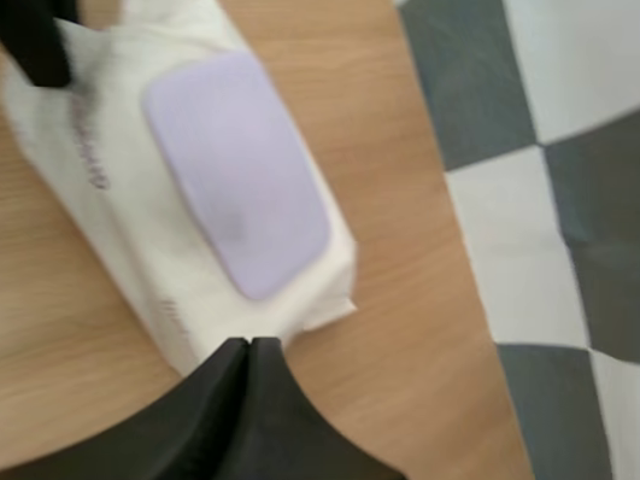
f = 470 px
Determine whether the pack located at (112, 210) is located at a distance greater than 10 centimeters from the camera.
yes
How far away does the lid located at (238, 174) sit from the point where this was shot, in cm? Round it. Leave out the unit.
23
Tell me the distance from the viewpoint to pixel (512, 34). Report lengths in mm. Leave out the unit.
346
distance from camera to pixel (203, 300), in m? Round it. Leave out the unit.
0.22
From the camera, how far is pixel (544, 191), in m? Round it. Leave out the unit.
0.35
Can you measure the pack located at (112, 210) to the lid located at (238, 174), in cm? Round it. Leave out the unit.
6
